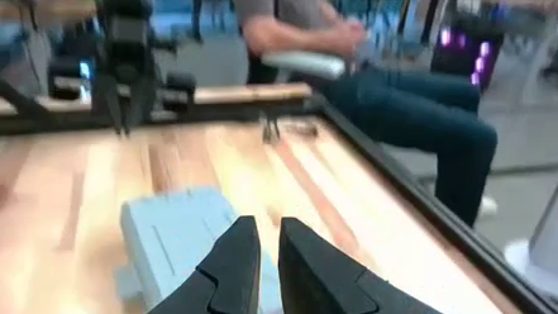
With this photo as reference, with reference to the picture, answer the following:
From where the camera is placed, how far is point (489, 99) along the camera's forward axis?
346.1 centimetres

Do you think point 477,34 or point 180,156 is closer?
point 180,156

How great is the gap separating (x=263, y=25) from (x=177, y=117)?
2.006ft

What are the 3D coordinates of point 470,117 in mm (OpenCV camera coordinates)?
(557, -116, 1269)

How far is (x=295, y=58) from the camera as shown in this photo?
4.104 ft

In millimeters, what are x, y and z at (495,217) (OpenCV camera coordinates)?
(984, 277, 1970)

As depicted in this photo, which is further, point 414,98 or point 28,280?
point 414,98

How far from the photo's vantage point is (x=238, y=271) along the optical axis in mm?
73

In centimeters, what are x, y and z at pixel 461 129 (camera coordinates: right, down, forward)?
(51.9, -7.7, 123.7)

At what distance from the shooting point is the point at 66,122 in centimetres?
68.4

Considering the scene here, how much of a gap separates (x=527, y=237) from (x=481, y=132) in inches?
34.53

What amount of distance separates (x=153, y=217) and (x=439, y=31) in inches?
136.93

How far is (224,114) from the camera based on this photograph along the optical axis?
0.770 m

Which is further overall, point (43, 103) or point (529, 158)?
point (529, 158)

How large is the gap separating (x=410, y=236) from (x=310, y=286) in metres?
0.464

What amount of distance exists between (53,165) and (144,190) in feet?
0.535

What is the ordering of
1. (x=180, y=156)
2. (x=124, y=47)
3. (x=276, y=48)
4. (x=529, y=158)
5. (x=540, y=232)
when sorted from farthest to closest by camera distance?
(x=529, y=158) > (x=540, y=232) > (x=276, y=48) > (x=180, y=156) > (x=124, y=47)

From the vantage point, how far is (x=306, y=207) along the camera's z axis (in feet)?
1.788

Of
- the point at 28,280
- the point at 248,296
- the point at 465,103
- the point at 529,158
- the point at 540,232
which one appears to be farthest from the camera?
the point at 529,158

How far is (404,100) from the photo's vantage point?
4.158ft

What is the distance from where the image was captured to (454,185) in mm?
1318

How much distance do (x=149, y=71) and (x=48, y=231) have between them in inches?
9.26

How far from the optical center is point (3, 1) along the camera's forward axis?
192.7 centimetres
